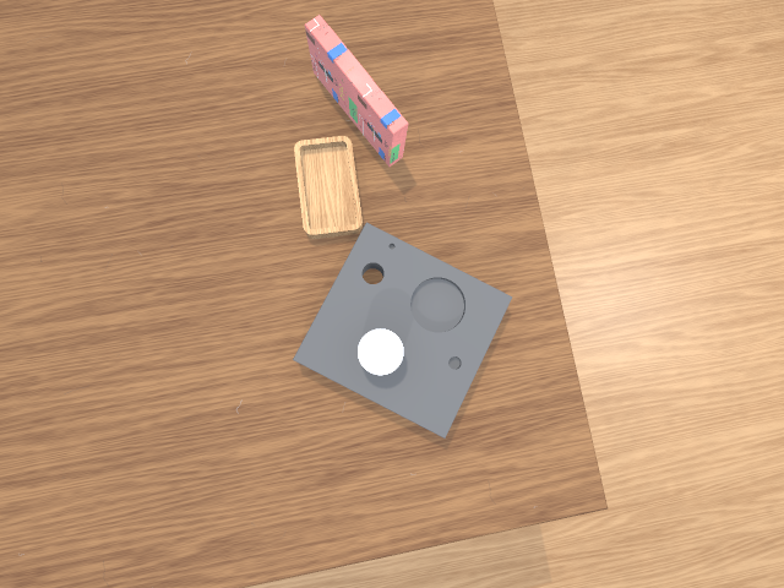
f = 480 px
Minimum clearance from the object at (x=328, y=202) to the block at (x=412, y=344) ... 5 millimetres
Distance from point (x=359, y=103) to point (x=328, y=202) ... 104 millimetres
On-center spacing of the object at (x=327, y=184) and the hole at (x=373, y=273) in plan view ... 107 millimetres
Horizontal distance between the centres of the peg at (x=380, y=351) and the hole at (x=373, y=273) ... 77 millimetres
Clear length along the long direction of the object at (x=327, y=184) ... 91 millimetres
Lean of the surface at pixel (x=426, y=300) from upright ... 90°
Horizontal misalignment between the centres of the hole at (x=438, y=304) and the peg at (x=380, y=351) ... 74 millimetres
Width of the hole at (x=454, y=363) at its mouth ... 13 millimetres
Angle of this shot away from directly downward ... 8°
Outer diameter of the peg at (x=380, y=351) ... 42 millimetres
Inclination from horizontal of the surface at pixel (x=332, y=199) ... 0°
